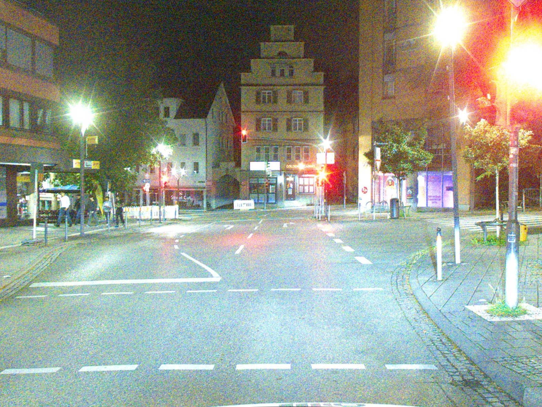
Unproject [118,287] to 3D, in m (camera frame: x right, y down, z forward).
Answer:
(-2.68, 1.41, 9.77)

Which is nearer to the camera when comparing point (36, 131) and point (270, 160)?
point (36, 131)

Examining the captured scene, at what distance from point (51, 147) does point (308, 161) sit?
36152 mm

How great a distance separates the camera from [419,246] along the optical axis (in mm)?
15614

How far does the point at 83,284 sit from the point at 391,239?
36.8 feet

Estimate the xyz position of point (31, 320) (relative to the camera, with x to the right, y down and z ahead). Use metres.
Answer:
(-3.14, 1.46, 7.31)

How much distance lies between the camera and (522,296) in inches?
274

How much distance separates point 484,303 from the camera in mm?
7553

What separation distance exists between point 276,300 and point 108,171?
1185 inches

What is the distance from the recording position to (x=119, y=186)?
3673cm

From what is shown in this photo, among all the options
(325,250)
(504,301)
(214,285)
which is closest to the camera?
(504,301)

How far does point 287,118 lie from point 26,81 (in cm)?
3735

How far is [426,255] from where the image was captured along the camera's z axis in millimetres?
13496

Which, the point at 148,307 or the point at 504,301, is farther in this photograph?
the point at 148,307

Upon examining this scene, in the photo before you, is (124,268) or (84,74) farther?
(84,74)

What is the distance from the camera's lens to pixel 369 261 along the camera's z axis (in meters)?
12.9

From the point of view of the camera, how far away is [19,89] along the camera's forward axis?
89.2ft

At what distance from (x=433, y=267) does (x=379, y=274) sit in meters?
1.39

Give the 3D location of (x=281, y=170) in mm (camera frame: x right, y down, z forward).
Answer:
(1173, -3575, 62335)

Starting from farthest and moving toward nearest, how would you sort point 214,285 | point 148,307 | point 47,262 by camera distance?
point 47,262, point 214,285, point 148,307

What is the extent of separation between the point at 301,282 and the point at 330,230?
14890 mm

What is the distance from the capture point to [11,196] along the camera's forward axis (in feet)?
89.0

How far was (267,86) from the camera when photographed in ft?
204
